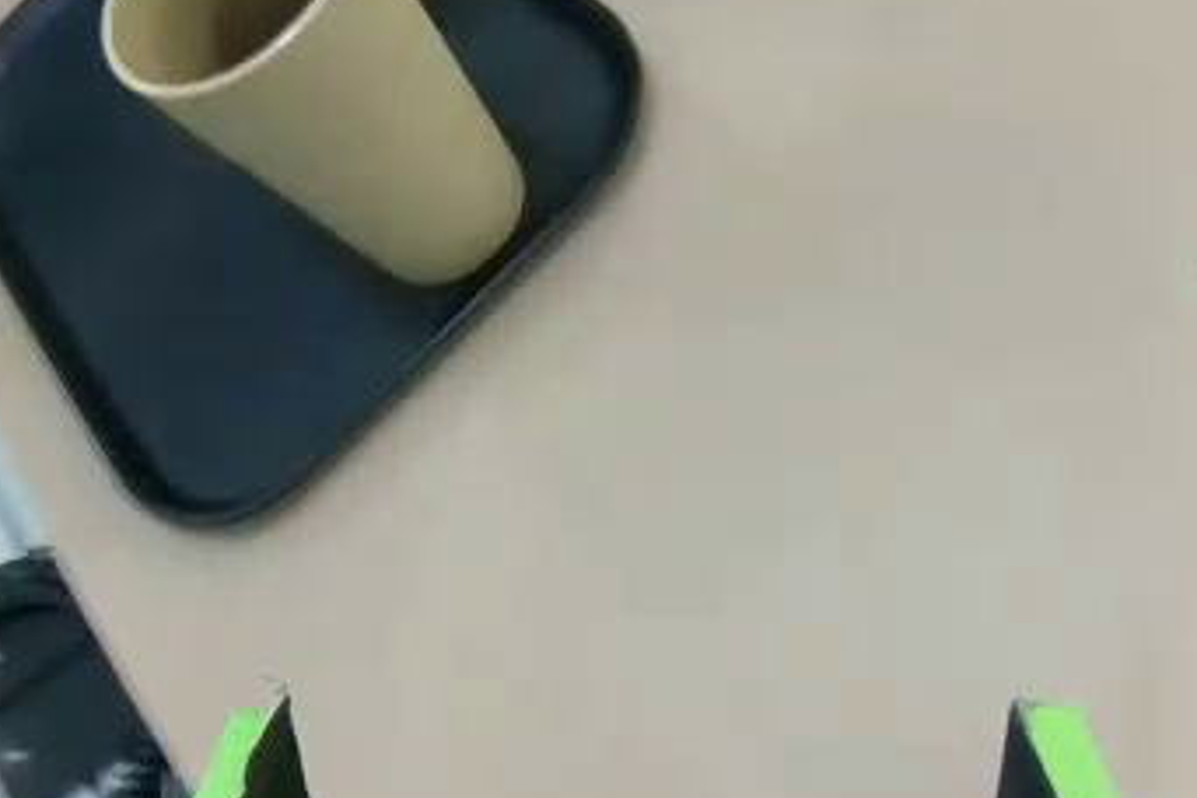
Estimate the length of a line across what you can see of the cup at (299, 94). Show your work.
Real size ≈ 7.5 cm
Endpoints: (212, 147), (429, 18)
Size in the image = √((429 - 212)² + (147 - 18)²) = 252 px
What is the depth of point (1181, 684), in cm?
35.2
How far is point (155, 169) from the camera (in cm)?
53.6
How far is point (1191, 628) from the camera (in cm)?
35.7
